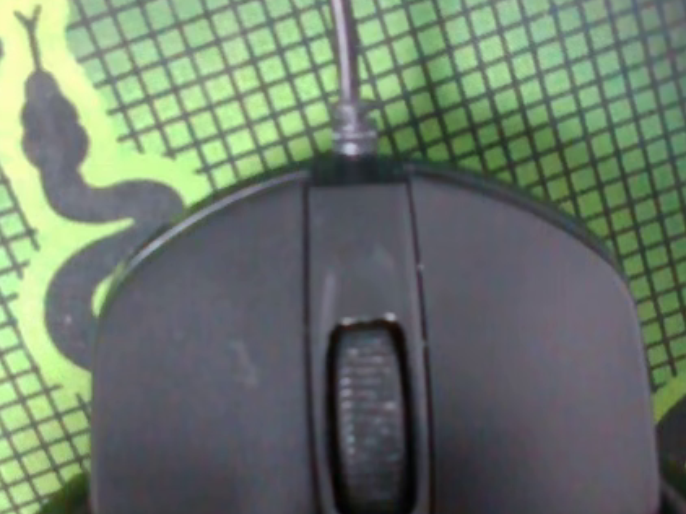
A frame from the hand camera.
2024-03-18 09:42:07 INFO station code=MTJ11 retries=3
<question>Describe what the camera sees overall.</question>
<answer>A dark wired computer mouse is seen from above, with its scroll wheel and two buttons in view and its cable running off the top of the photo. It rests on a green surface with a black grid pattern. A dark snake design with a forked tongue is printed on the left side.</answer>
<question>What's the distance to the mouse seen at (x=376, y=438) from the camera position?</question>
<answer>I'd say 0.099 m.</answer>
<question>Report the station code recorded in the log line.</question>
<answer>MTJ11</answer>
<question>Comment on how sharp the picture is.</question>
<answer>Slightly blurry and grainy</answer>
